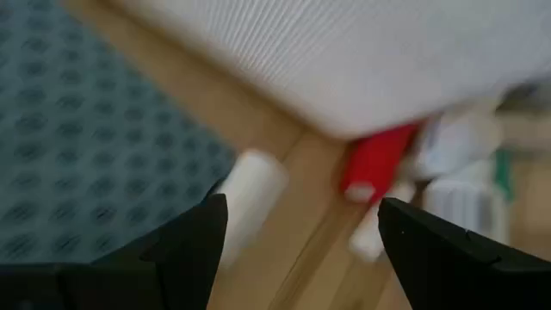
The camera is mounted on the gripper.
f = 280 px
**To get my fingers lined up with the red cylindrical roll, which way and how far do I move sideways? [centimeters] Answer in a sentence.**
Measured sideways from the fingers, the position of the red cylindrical roll is 7.8 cm to the right.

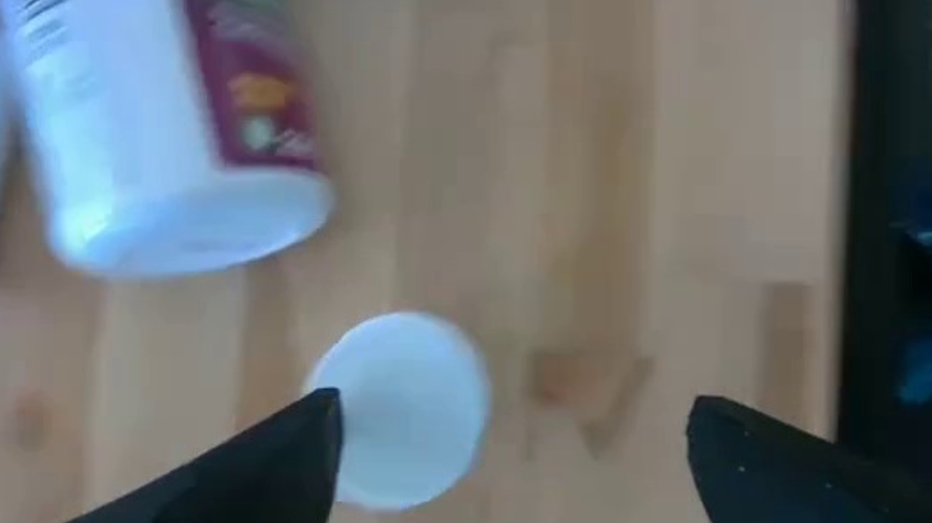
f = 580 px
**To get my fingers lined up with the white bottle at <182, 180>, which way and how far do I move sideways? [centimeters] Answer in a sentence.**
Measured sideways from the fingers, the position of the white bottle at <182, 180> is 6.9 cm to the left.

